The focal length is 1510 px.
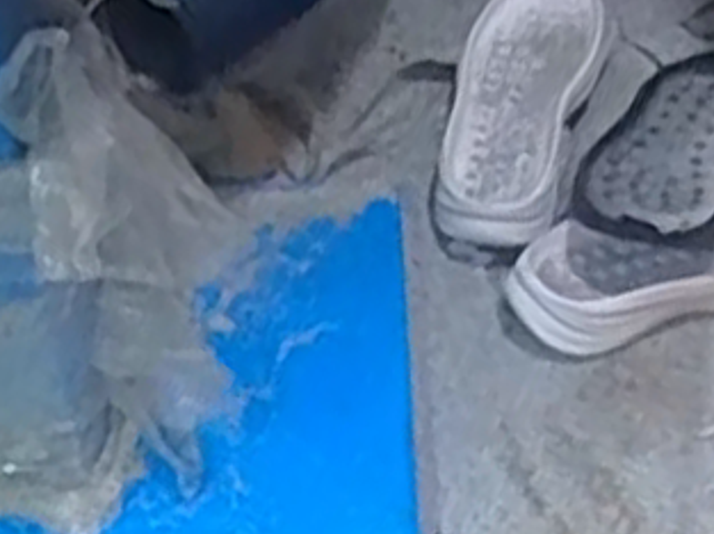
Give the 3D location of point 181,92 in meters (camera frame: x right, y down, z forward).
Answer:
(-0.141, -0.139, 1.208)

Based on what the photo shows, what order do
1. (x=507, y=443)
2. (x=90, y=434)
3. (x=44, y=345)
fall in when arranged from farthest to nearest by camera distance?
1. (x=507, y=443)
2. (x=90, y=434)
3. (x=44, y=345)

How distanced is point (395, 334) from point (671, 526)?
0.731 ft

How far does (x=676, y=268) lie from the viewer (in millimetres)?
1092

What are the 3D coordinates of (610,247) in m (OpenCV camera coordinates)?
(0.180, -0.014, 1.079)

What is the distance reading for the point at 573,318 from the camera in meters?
1.04

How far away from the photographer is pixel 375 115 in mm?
1216

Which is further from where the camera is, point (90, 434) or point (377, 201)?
point (377, 201)

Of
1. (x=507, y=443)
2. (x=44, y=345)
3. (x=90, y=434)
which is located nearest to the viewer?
(x=44, y=345)

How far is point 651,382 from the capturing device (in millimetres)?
1040

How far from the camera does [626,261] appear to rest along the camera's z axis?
3.548ft

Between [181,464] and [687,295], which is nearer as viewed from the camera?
[181,464]

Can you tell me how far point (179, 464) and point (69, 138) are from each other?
297 mm

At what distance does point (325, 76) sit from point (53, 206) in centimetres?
57.9

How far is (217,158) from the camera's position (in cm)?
115.5

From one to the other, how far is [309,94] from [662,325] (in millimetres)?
352

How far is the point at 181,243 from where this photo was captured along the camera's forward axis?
2.568 feet

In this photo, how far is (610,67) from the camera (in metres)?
1.27

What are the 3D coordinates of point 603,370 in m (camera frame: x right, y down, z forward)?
(0.171, 0.072, 1.049)

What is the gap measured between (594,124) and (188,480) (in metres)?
0.52

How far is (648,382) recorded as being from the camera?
1.04m

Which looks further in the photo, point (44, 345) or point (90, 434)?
point (90, 434)

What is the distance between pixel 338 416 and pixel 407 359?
0.256 feet
